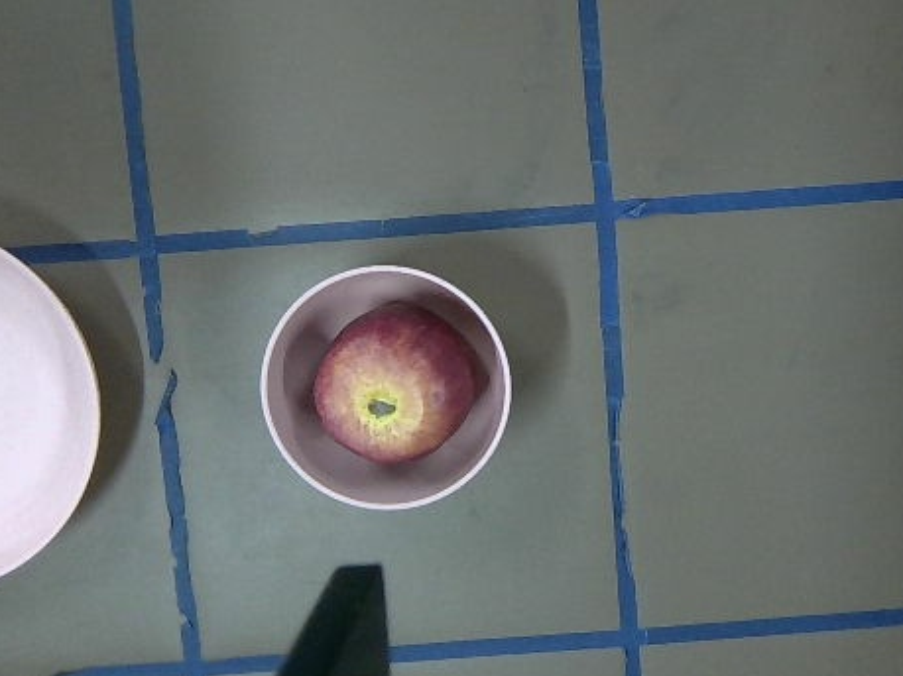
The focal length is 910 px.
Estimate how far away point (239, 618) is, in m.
0.511
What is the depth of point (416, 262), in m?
0.493
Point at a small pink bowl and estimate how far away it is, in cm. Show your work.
Pixel: (361, 484)
Edges: (260, 387), (510, 387)
Size in the image = 510 - 260 = 250 px
Actual size ~ 12.3 cm
Depth = focal length * actual size / size in the image = 910 * 12.3 / 250 = 44.8 cm
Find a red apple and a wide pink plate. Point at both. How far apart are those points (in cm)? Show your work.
Red apple: at (400, 378), depth ~ 44.8 cm
Wide pink plate: at (28, 405), depth ~ 49.1 cm
Gap across the image ~ 21.1 cm
Depth gap = 49.1 - 44.8 = 4.3 cm
Total distance = sqrt(gap across the image**2 + depth gap**2) = sqrt(21.1**2 + 4.3**2) = 21.5 cm
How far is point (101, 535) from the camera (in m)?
0.504
